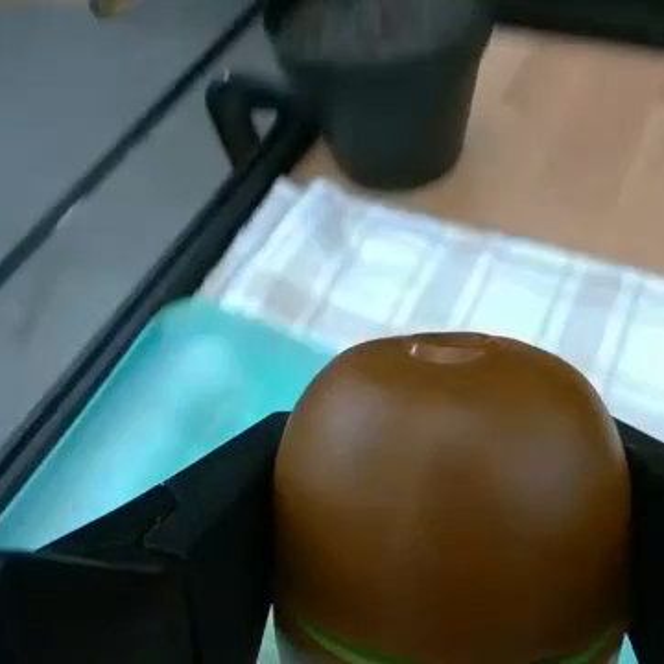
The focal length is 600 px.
Distance from the fingertips to the brown kiwi at column 450, row 497: 4.2 centimetres.
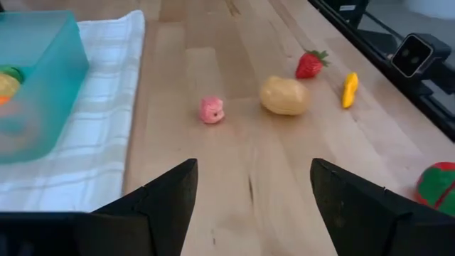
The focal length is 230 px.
Distance from the fingertips to the small pink toy fruit at column 212, row 110: 14.3 centimetres.
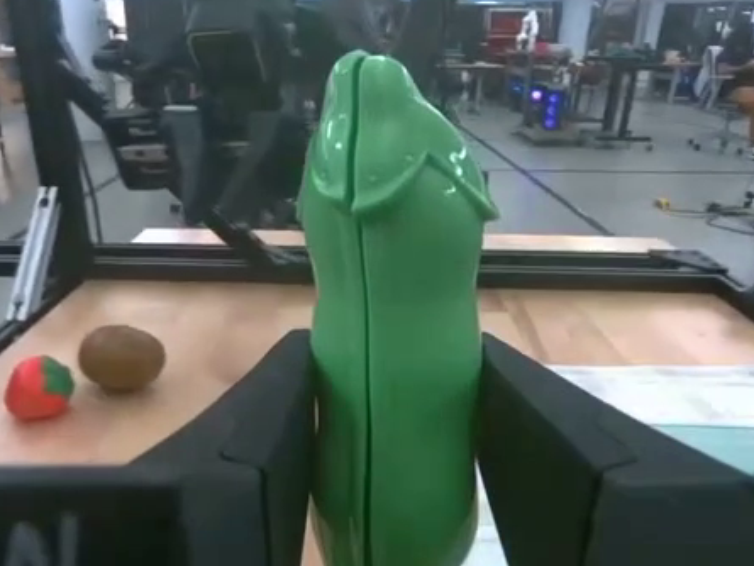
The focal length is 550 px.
Distance from the fingertips to the green cucumber at column 393, row 297: 2.4 centimetres.
